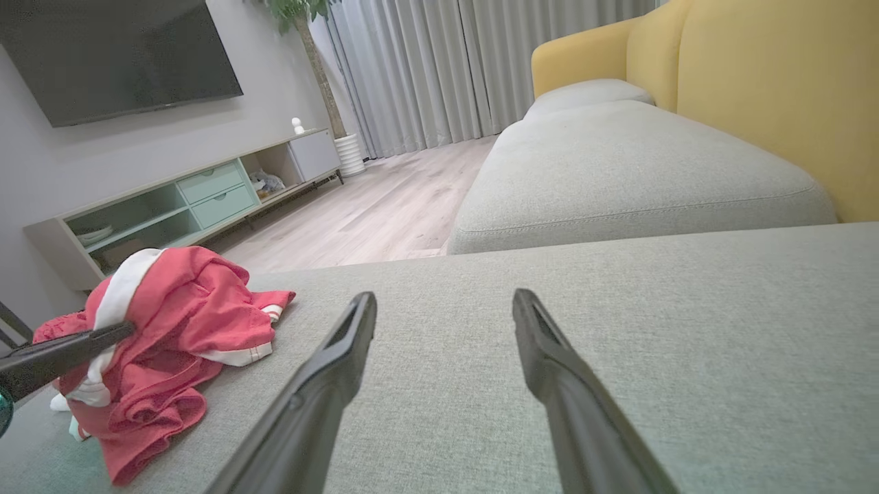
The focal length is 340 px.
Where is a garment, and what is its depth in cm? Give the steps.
Position in the image: (185, 309)
Opposite edges: (107, 277), (200, 384)
Apparent span = √((200 − 107)² + (384 − 277)²) = 142 px
Real span ≈ 11.4 cm
Depth = focal length × real span / apparent span = 340 × 11.4 / 142 = 27.3 cm
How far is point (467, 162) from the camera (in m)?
2.558
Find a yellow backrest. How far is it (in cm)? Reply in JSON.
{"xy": [776, 95], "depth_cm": 58.4}
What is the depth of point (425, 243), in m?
1.410
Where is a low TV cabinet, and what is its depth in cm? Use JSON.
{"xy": [185, 199], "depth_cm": 181.8}
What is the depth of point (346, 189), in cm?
279.6
